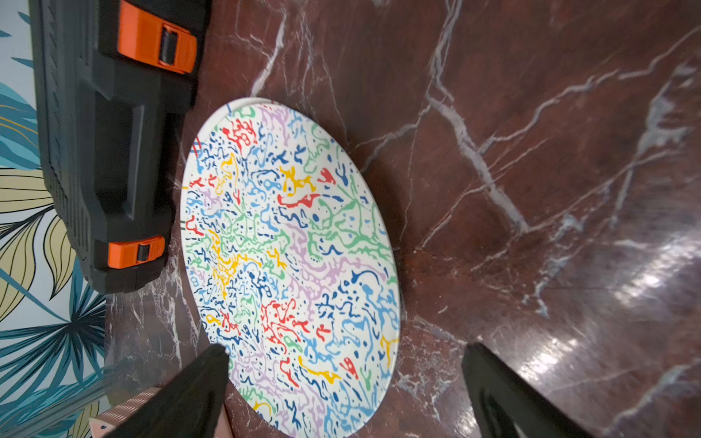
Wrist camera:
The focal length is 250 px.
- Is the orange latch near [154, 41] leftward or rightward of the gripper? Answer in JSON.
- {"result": "left"}
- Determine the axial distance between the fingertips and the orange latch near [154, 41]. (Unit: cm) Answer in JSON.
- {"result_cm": 18.2}
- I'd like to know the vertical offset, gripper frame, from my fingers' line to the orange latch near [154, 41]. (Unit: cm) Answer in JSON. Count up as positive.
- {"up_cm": 11.7}
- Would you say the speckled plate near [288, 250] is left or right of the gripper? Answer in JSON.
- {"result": "left"}
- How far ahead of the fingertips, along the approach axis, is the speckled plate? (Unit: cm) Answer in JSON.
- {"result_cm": 10.2}
